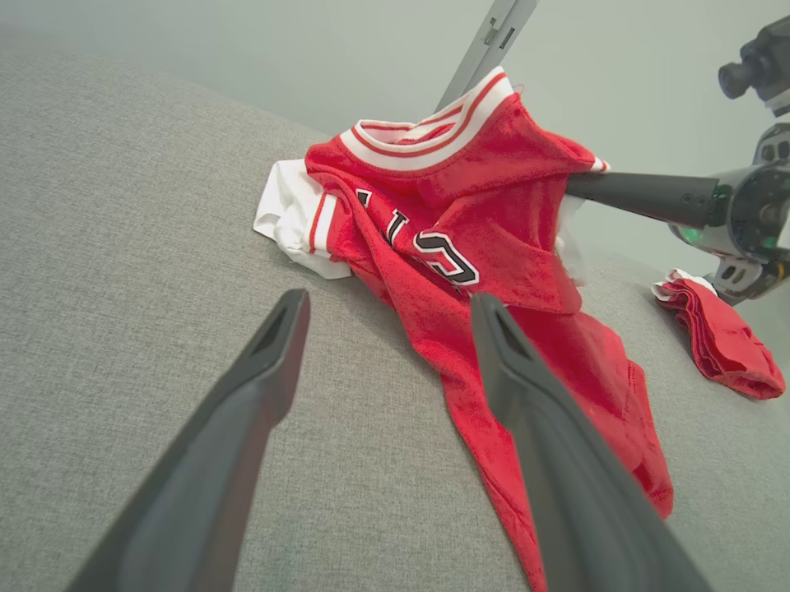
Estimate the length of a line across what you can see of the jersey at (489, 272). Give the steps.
Physical span ≈ 34.6 cm
Edge pixels: (373, 121), (671, 509)
Span in the image = √((671 - 373)² + (509 - 121)²) = 489 px
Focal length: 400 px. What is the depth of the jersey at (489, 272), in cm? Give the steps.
Depth = focal length × physical span / span in the image = 400 × 34.6 / 489 = 28.3 cm
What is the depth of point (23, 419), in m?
0.167
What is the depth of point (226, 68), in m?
0.646
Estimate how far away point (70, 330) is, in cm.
19.6
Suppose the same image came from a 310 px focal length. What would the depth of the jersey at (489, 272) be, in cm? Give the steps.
Depth = focal length × physical span / span in the image = 310 × 34.6 / 489 = 21.9 cm
